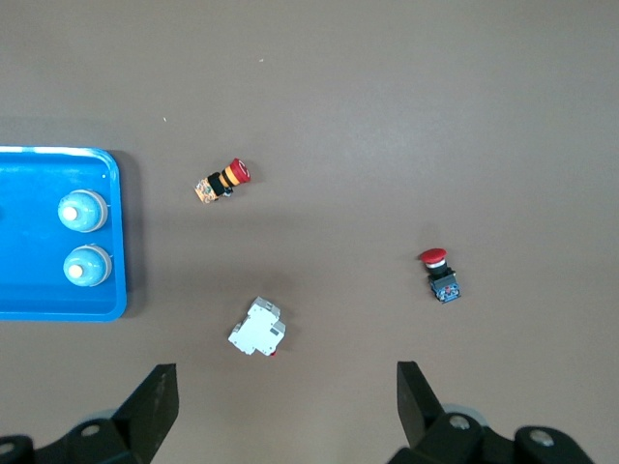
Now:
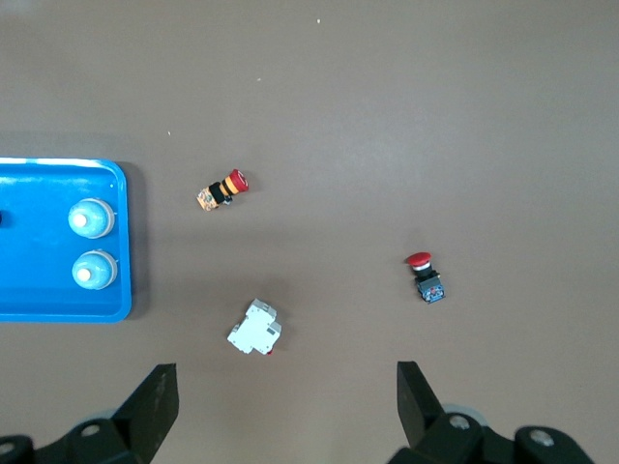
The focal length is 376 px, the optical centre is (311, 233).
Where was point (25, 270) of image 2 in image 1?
[15, 265]
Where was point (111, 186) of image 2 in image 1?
[103, 176]
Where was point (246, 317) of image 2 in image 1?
[248, 316]
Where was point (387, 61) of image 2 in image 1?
[401, 40]
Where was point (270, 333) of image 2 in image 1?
[273, 333]
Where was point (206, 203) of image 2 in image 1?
[205, 195]
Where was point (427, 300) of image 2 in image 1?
[441, 299]
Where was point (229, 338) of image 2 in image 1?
[230, 339]
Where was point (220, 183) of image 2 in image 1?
[219, 173]
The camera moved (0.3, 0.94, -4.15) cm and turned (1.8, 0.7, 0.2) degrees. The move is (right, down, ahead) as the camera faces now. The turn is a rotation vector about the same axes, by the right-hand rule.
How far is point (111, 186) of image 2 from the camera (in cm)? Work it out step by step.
In image 1: (103, 176)
Lens distortion: small
Corrected for the turn = (103, 176) rotated by (-1.8, -0.7, -0.2) degrees = (98, 188)
Shift in x = 98 - 111 = -13 px
Pixels from centre = 98 - 311 = -213 px
Depth = (focal length × move right - pixels from centre × move ahead) / shift = (376 × 0.3 - (-213) × (-4.15)) / (-13) = (112.8 - 883.95) / (-13) = -771.15 / (-13) = 59.3 cm
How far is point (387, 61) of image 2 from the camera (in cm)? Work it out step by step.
In image 1: (401, 40)
Lens distortion: small
Corrected for the turn = (401, 40) rotated by (-1.8, -0.7, -0.2) degrees = (394, 55)
Shift in x = 394 - 387 = 7 px, too small to triangulate
Depth by eye ≈ 58.3 cm
